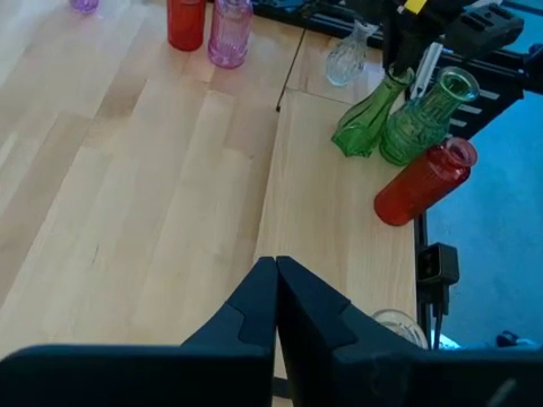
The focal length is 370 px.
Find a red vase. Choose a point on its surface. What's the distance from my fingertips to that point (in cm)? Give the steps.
Where the fingertips would meet: at (272, 271), depth ~ 11.0 cm
Red vase: at (437, 171), depth ~ 38.0 cm
Ahead = object depth - fingertip depth = 38.0 - 11.0 = 27.0 cm
Right of the fingertips ~ 19.7 cm
Down from the fingertips ~ -5.6 cm
Distance = sqrt(ahead**2 + right**2 + down**2) = sqrt(27.0**2 + 19.7**2 + (-5.6)**2) = 33.9 cm
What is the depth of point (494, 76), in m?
0.684
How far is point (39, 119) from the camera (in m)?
0.506
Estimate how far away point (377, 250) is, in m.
0.447
